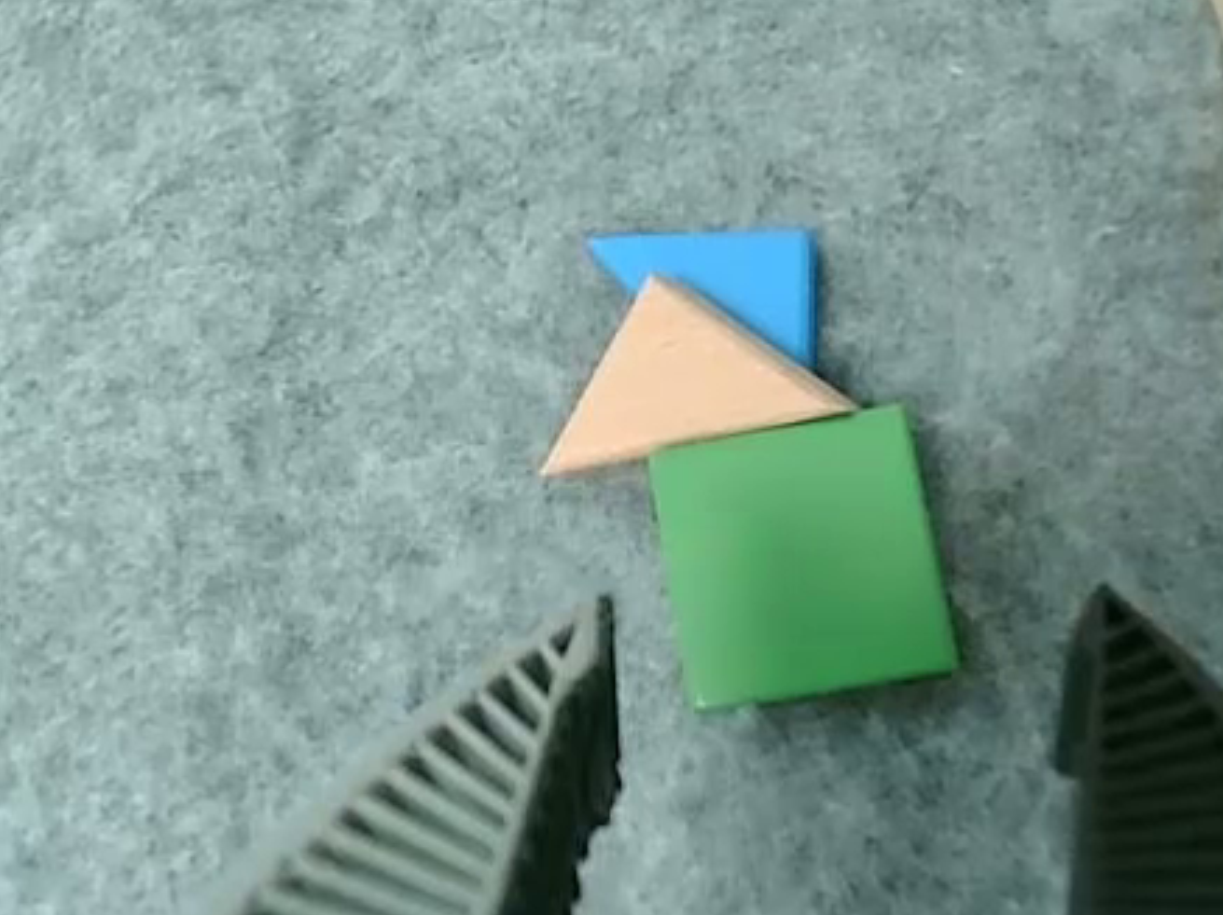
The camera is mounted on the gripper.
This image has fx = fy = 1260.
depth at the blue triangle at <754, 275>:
16.6 cm.
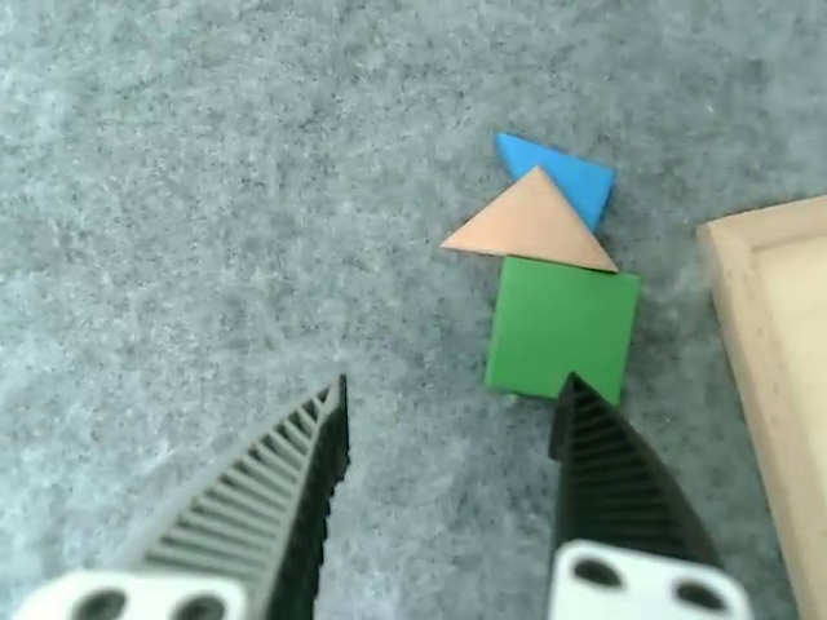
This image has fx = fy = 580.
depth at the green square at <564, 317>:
13.8 cm.
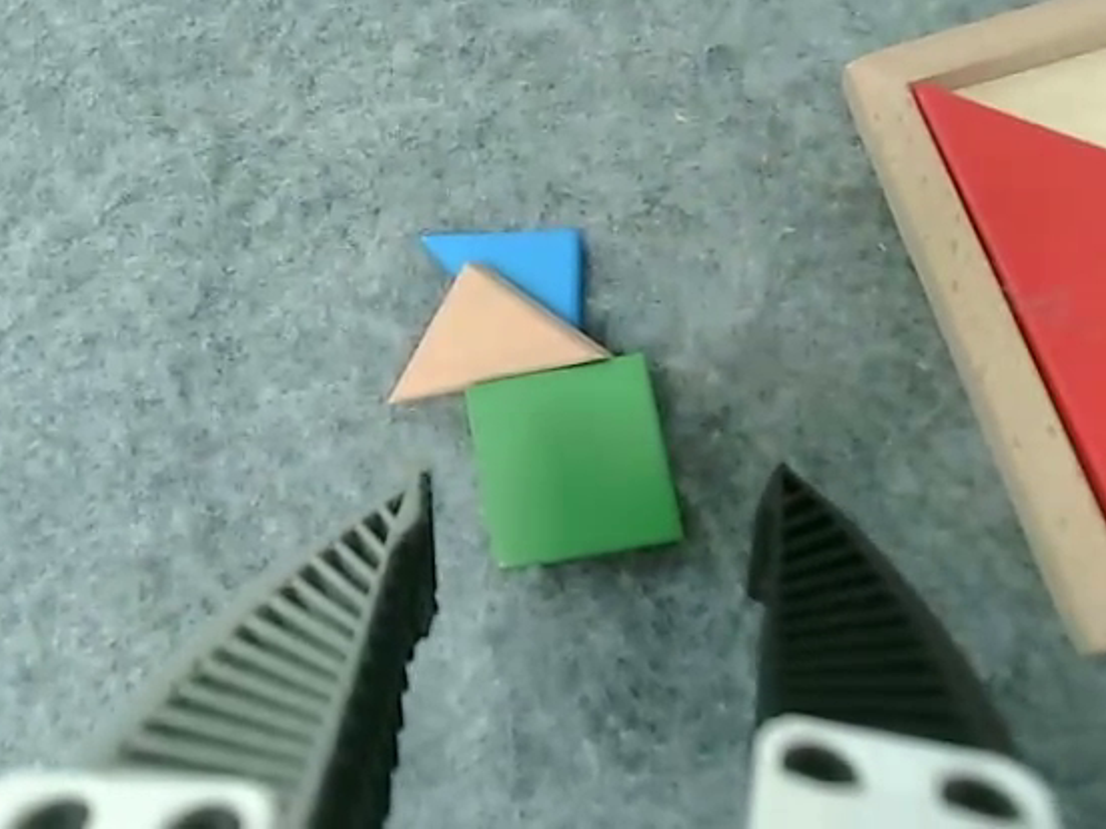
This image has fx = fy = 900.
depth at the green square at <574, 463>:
15.1 cm.
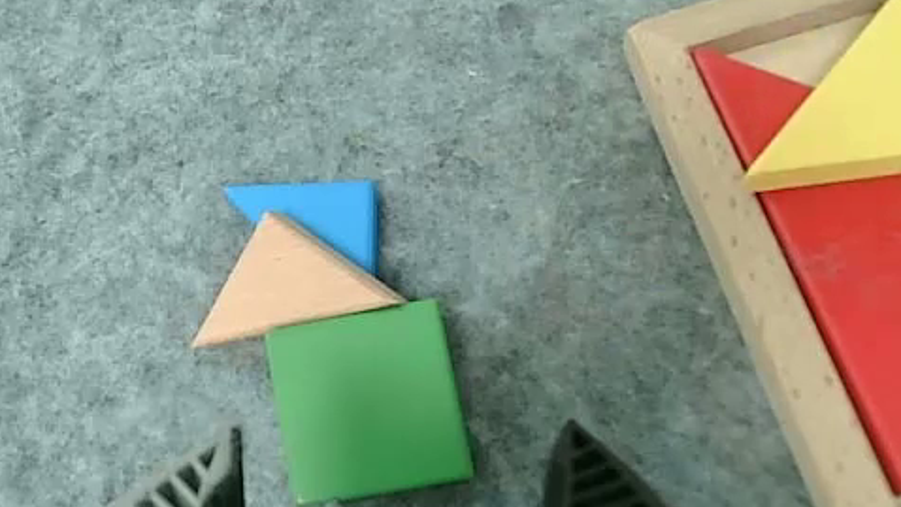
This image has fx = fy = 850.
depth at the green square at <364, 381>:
15.0 cm.
